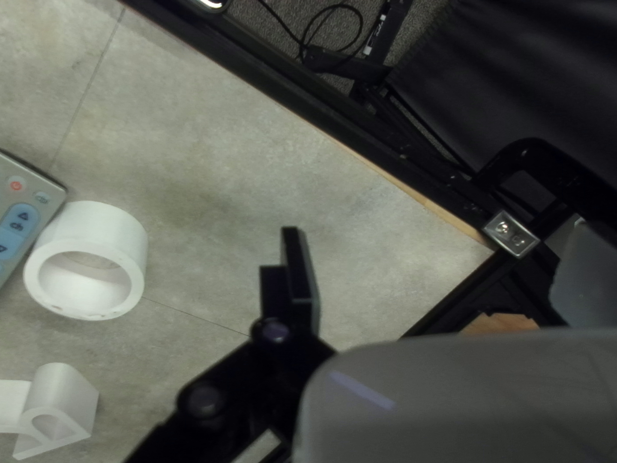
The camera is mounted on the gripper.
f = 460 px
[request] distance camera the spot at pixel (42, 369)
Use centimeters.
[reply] 33.9
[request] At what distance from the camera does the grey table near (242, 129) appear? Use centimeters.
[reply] 26.4
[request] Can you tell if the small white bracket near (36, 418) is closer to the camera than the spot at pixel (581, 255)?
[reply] No
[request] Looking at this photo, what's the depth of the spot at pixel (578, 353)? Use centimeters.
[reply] 8.3
